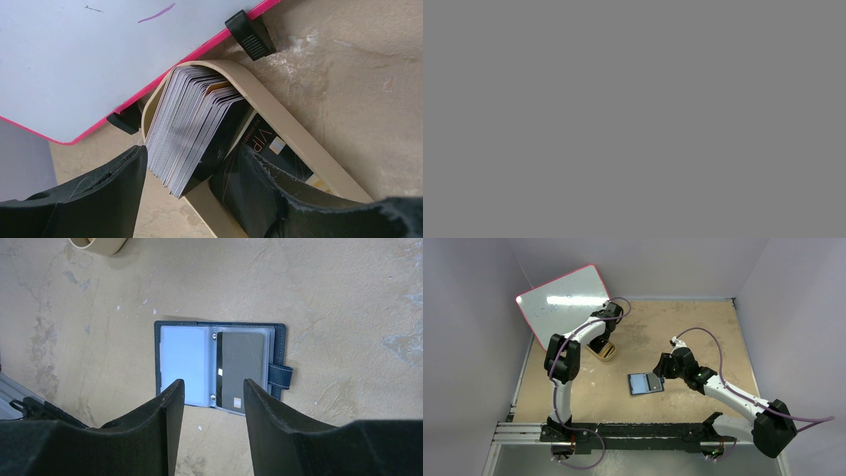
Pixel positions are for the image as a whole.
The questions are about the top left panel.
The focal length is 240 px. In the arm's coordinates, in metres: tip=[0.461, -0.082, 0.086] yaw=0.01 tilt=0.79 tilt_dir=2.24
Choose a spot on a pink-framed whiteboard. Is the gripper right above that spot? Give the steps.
Pink-framed whiteboard: at (75, 40)
Where the gripper would land: (199, 146)
Offset right in the picture ≈ -0.096 m
Offset up in the picture ≈ 0.066 m
Picture right, in the arm's axes = (cos(yaw), sin(yaw)) = (cos(0.01), sin(0.01)) = (1.000, 0.010)
Picture up, in the arm's axes = (-sin(yaw), cos(yaw)) = (-0.010, 1.000)
Move = offset right × picture right + offset up × picture up = -0.096 × (1.000, 0.010) + 0.066 × (-0.010, 1.000) = (-0.097, 0.065) m
New position = tip + move = (0.461, -0.082) + (-0.097, 0.065) = (0.364, -0.017) m
Distance to move = √((-0.097)² + 0.065²) = 0.117 m
Lined up (within 0.02 m)? 0.117 ≥ 0.02, so no
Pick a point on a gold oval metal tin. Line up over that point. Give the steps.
Gold oval metal tin: at (283, 124)
Where the gripper would land: (199, 146)
Offset right in the picture ≈ 0.045 m
Offset up in the picture ≈ 0.016 m
Picture right, in the arm's axes = (cos(yaw), sin(yaw)) = (cos(0.01), sin(0.01)) = (1.000, 0.010)
Picture up, in the arm's axes = (-sin(yaw), cos(yaw)) = (-0.010, 1.000)
Move = offset right × picture right + offset up × picture up = 0.045 × (1.000, 0.010) + 0.016 × (-0.010, 1.000) = (0.045, 0.016) m
New position = tip + move = (0.461, -0.082) + (0.045, 0.016) = (0.506, -0.066) m
Distance to move = √(0.045² + 0.016²) = 0.048 m
Lined up already (within 0.02 m)? 0.048 ≥ 0.02, so no
